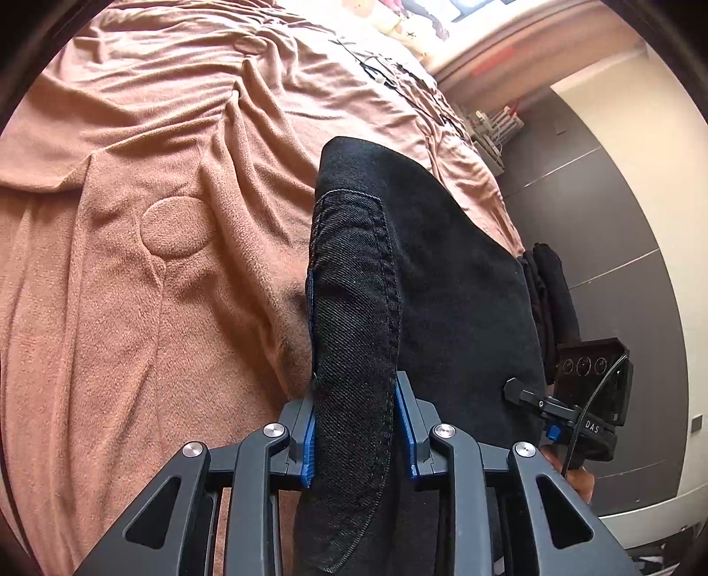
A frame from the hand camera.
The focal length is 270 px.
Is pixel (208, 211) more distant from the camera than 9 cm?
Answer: Yes.
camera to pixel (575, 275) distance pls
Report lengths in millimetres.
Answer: 1093 mm.
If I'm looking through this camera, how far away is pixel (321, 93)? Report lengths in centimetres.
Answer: 31.4 cm.
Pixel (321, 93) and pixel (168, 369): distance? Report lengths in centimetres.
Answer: 40.5 cm.
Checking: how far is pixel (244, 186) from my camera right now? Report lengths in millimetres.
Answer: 187 mm.
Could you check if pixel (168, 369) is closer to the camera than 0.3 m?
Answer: Yes.
